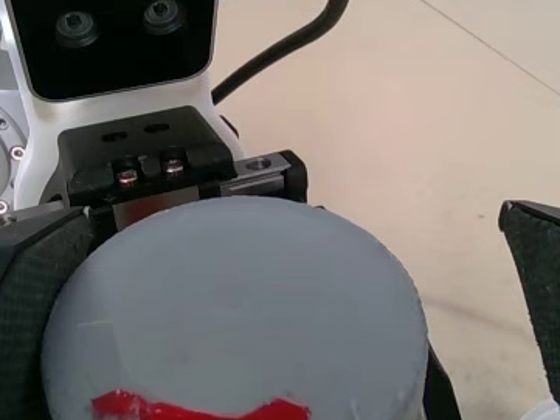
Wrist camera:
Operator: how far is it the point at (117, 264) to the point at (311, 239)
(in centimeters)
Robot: ~2.8 cm
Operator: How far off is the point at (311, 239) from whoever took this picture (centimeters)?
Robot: ~8.8 cm
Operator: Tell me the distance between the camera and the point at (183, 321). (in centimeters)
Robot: ~7.6 cm
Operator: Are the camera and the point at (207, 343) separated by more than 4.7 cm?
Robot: yes
